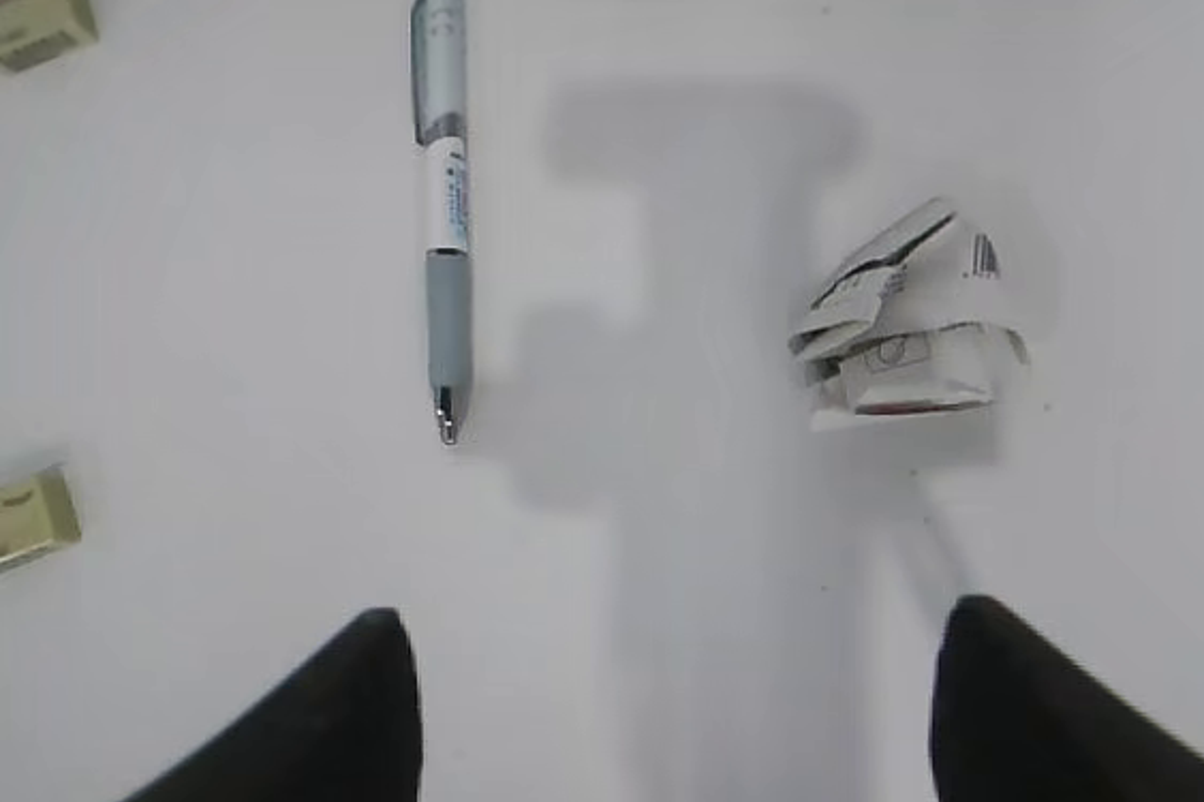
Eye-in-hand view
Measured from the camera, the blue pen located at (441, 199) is 291 millimetres away.
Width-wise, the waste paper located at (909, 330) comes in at 55 millimetres.
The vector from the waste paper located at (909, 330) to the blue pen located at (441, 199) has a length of 133 millimetres.
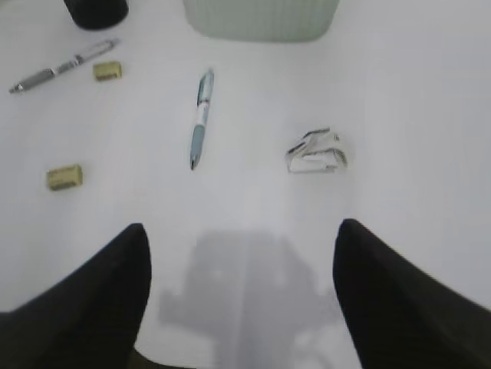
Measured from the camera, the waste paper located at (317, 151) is 384 millimetres away.
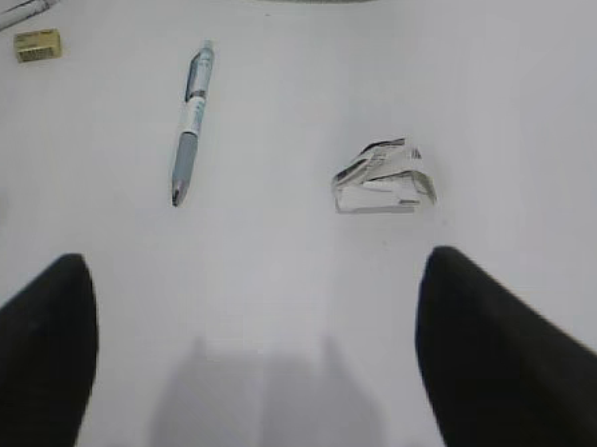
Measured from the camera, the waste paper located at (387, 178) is 404 millimetres away.
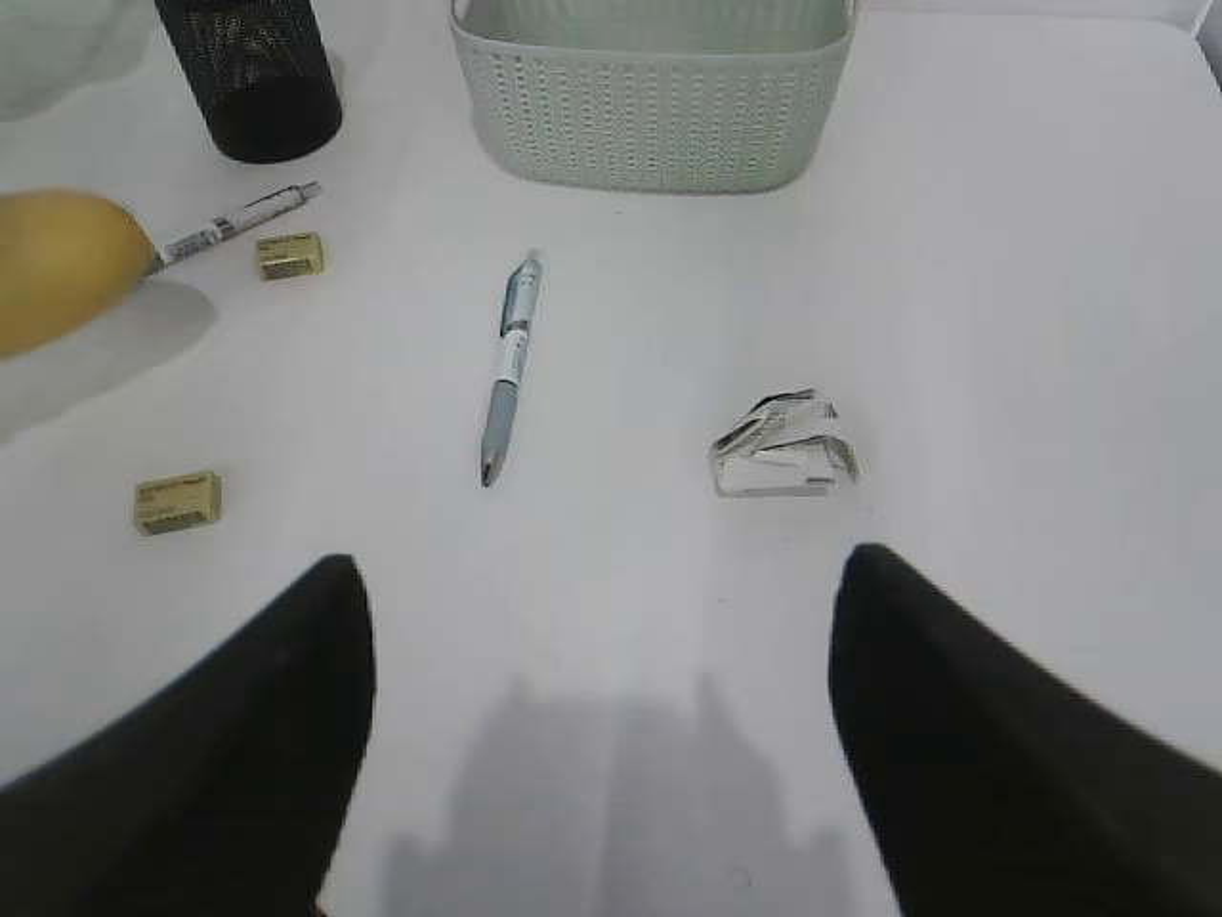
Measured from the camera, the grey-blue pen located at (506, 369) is 429 millimetres away.
